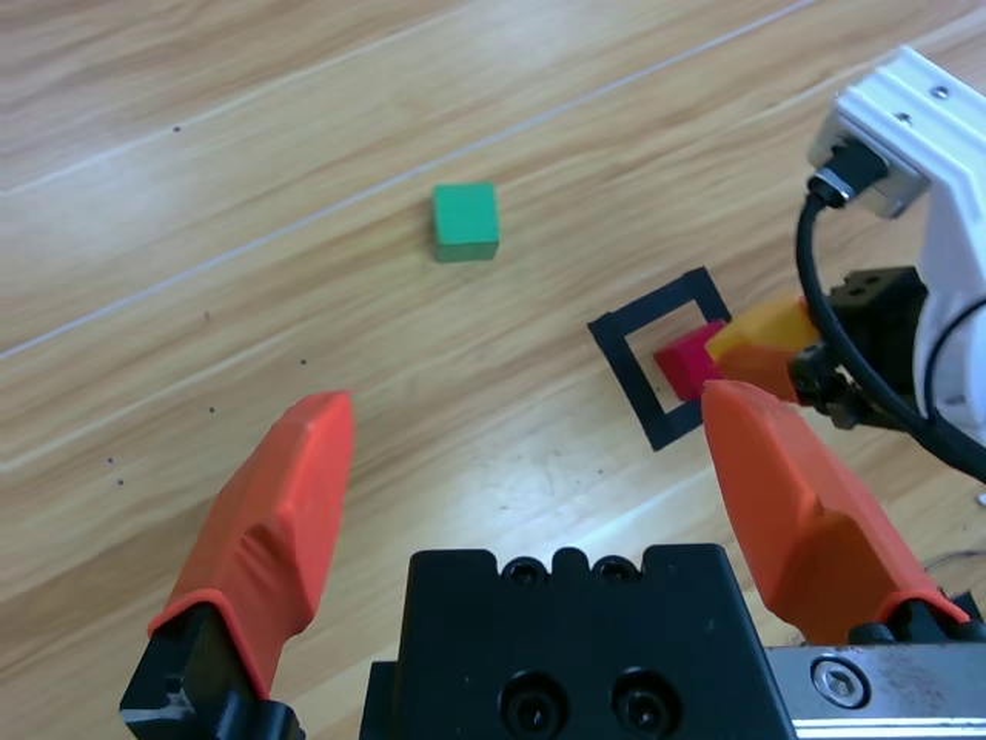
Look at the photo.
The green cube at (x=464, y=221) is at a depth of 39.2 centimeters.
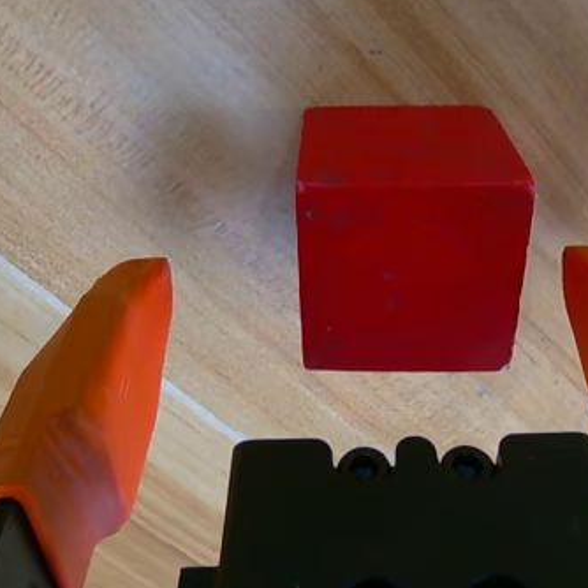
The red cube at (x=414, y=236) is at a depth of 11.7 centimeters.
